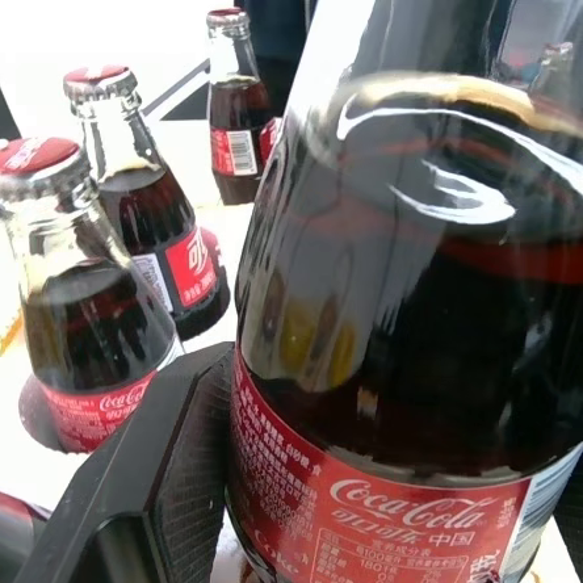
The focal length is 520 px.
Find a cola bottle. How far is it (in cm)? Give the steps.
Position in the image: (242, 121)
Edges: (207, 108), (269, 103)
Apparent size = √((269 − 207)² + (108 − 103)²) = 62 px
Real size ≈ 4.4 cm
Depth = focal length × real size / apparent size = 520 × 4.4 / 62 = 36.9 cm
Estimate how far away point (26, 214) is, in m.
0.14
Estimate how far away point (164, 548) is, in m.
0.06
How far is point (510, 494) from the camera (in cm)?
6.1
